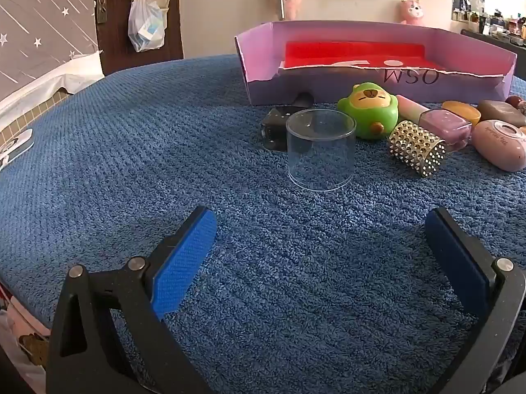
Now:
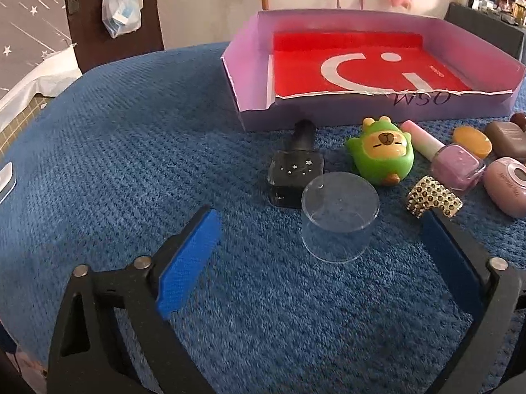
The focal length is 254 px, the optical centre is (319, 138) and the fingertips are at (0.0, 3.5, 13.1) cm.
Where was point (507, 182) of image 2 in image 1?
[493, 133]
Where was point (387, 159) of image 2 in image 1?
[370, 108]
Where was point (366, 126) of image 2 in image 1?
[355, 89]
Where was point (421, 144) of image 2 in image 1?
[409, 110]
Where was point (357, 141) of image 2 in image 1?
[346, 99]
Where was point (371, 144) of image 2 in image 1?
[357, 98]
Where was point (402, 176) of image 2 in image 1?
[387, 128]
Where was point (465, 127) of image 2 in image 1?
[455, 102]
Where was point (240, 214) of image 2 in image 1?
[235, 154]
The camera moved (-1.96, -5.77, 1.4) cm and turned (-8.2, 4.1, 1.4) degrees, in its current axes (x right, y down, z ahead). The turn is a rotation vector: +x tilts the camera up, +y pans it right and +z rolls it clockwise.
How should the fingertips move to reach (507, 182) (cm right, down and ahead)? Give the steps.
Same point in image 1: (493, 133)
Lens distortion: too large to triangulate
Depth by eye: about 13.8 cm
Right of the camera: about 13.0 cm
Down from the camera: about 3.0 cm
From the fingertips = (right, down, depth) - fingertips = (13.0, 3.0, 13.8) - (0.0, 3.5, 13.1) = (13.0, -0.5, 0.7) cm
Between the fingers? no
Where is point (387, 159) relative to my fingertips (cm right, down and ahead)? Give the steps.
Same point in image 1: (370, 108)
Lens distortion: small
Corrected for the turn = (370, 108) rotated by (8.2, -4.1, -1.4) degrees = (351, 70)
Parallax in y = 70 - 159 = -89 px
Pixels from centre = 70 - 138 = -68 px
Depth = (focal length * move down - pixels from centre * move ahead) / parallax = (254 * (-5.77) - (-68) * 1.4) / (-89) = (-1465.58 - (-95.2)) / (-89) = -1370.38 / (-89) = 15.4 cm
Right of the camera: about 4.3 cm
Down from the camera: about 1.3 cm
From the fingertips = (right, down, depth) - fingertips = (4.3, 1.3, 15.4) - (0.0, 3.5, 13.1) = (4.3, -2.2, 2.3) cm
Between the fingers? no
